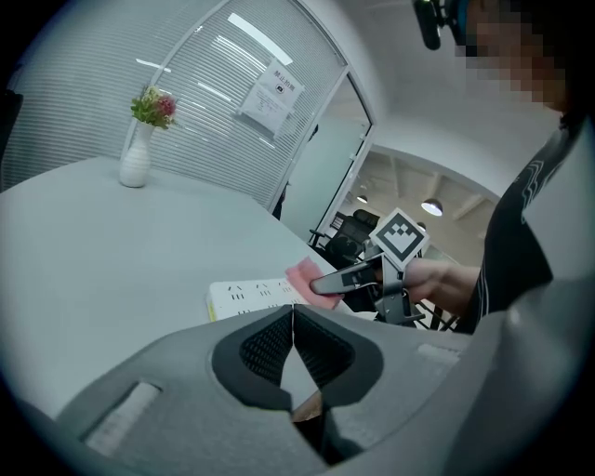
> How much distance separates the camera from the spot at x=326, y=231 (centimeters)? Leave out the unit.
209.9
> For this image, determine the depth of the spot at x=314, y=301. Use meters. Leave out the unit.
0.228
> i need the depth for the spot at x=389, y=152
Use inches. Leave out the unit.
66.2
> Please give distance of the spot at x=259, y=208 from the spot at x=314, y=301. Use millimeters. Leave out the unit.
682
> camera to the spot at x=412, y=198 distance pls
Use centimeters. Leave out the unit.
368.5
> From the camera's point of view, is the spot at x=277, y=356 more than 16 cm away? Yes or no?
no
